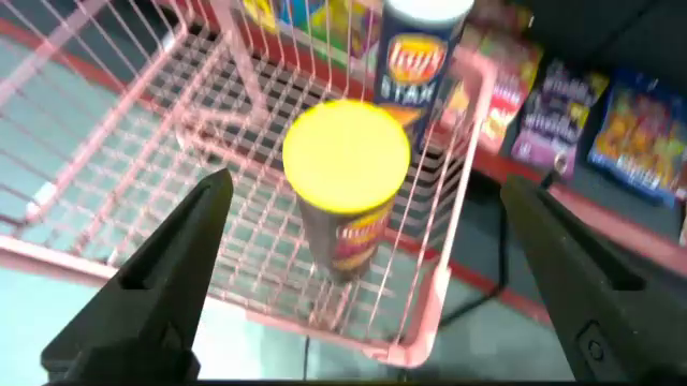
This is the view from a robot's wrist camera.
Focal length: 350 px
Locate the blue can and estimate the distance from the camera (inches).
(413,59), 11 inches
